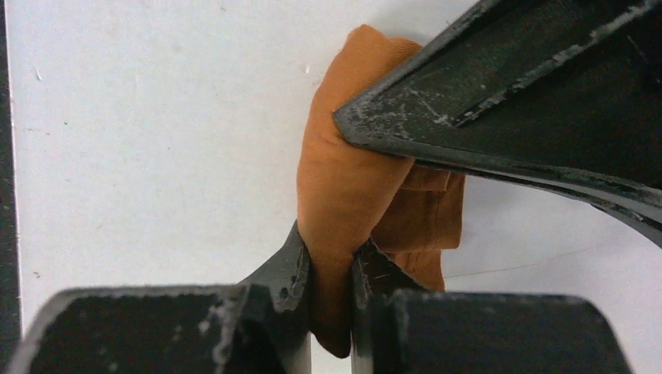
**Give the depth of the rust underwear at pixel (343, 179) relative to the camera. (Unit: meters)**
Looks like 0.107 meters.

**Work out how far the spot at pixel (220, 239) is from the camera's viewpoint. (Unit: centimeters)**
I'd say 14.5 centimeters.

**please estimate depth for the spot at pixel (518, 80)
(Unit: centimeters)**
Depth: 8.6 centimeters.

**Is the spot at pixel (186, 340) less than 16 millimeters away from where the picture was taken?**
no

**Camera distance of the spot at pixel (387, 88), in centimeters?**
Depth: 10.1 centimeters.

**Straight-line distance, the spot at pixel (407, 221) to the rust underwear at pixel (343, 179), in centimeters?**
It comes to 5.8 centimeters.

